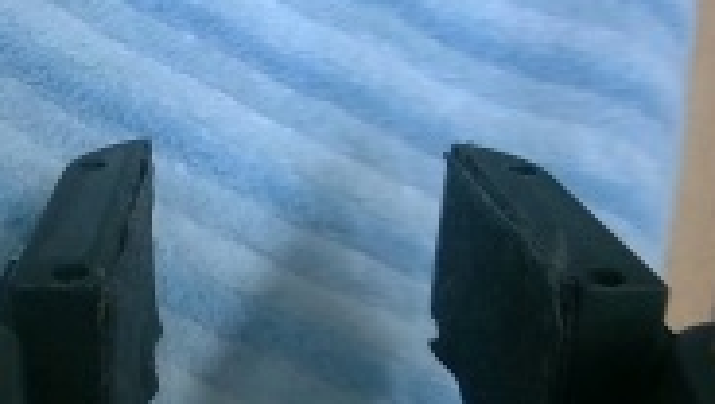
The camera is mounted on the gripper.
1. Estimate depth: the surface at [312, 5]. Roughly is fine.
Roughly 15 cm.
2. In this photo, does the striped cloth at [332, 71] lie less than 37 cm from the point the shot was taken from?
Yes.
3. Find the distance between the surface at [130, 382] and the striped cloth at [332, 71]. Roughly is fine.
Roughly 8 cm.
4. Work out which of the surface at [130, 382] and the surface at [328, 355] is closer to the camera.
The surface at [130, 382].
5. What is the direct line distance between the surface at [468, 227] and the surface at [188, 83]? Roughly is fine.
Roughly 6 cm.
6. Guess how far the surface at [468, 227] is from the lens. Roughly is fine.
Roughly 10 cm.
